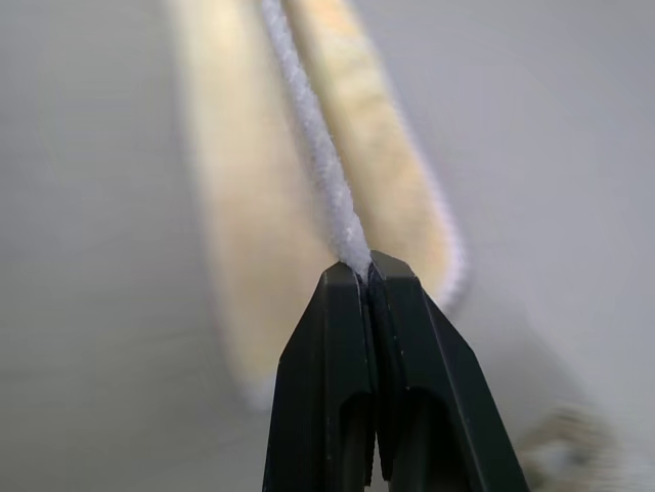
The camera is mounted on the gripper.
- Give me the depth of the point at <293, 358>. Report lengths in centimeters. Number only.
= 6.5
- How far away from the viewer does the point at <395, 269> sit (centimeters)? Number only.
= 8.0
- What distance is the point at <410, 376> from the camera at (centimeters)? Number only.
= 5.9
